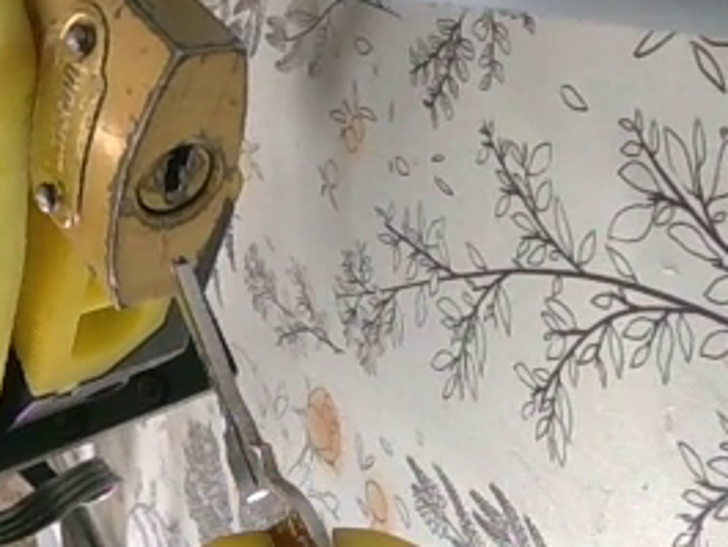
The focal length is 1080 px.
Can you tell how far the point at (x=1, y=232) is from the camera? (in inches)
About 4.6 inches.
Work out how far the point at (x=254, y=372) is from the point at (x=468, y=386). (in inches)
About 4.3 inches.
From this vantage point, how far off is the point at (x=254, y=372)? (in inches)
About 10.8 inches.
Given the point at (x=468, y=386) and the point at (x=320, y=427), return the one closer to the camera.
The point at (x=468, y=386).
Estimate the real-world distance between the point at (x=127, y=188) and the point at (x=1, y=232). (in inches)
About 1.1 inches.
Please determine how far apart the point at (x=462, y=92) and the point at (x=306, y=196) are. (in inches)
About 2.8 inches.
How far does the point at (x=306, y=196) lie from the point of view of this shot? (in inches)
About 8.8 inches.
